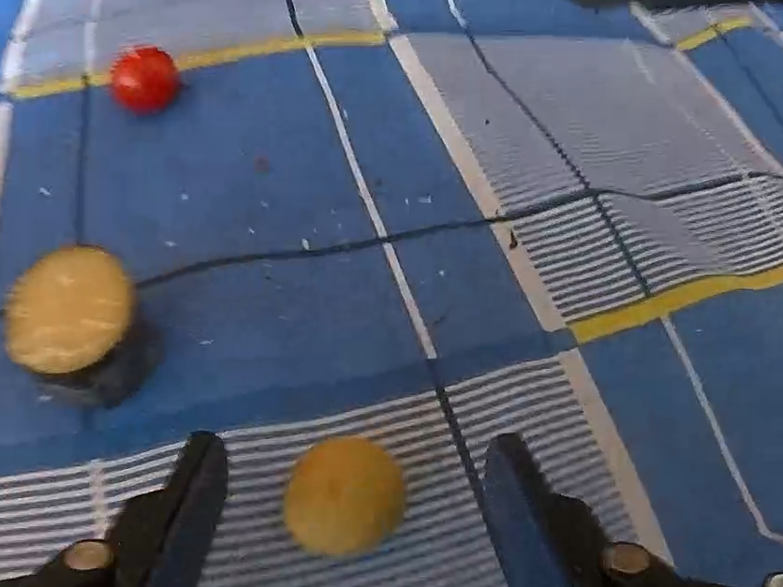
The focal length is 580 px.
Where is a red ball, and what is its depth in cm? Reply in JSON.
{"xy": [142, 77], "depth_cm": 19.1}
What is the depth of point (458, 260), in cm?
17.7
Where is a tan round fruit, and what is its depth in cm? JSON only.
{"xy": [346, 491], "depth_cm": 11.5}
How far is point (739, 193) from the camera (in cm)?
20.8
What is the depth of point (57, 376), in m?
0.12
